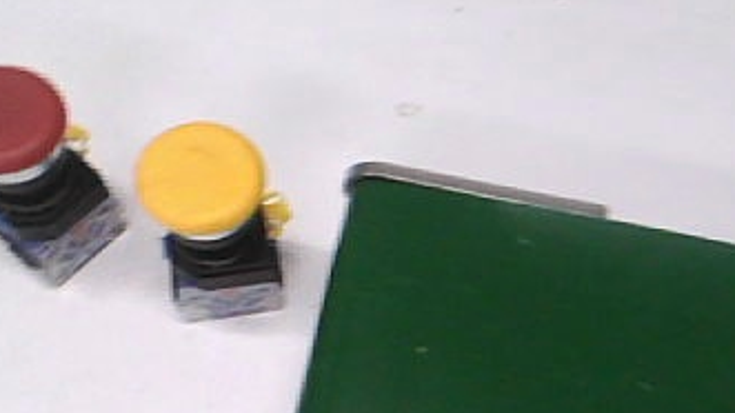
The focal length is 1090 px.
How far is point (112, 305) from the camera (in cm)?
38.2
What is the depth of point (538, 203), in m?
0.332
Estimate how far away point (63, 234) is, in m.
0.366
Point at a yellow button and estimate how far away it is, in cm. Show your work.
Position in the image: (198, 174)
Edge pixels: (138, 178), (263, 178)
Size in the image = 263 - 138 = 125 px
Actual size ≈ 3.6 cm
Depth = focal length * actual size / size in the image = 1090 * 3.6 / 125 = 31.4 cm
